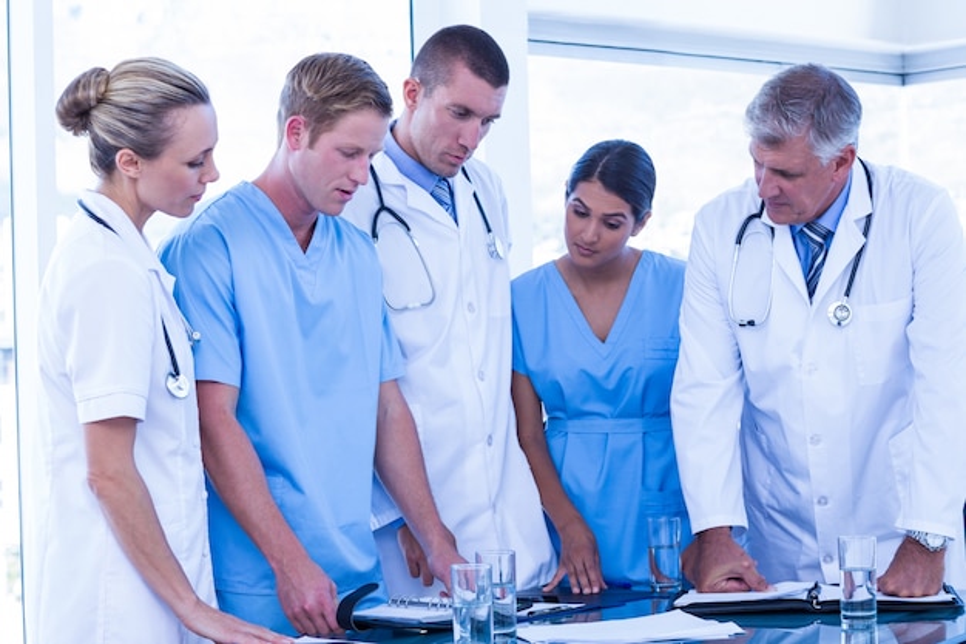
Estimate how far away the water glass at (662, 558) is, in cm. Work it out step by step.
Opposite edges: (665, 516), (664, 591)
Physical span ≈ 12.9 cm
Span in pixels = √((665 - 664)² + (591 - 516)²) = 75 px
Focal length ≈ 2340 px
Distance = focal length × physical span / span in pixels = 2340 × 12.9 / 75 = 402.5 cm
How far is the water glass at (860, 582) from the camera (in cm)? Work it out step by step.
Opposite edges: (857, 536), (859, 629)
Physical span ≈ 14.1 cm
Span in pixels = √((859 - 857)² + (629 - 536)²) = 93 px
Distance = focal length × physical span / span in pixels = 2340 × 14.1 / 93 = 354.8 cm
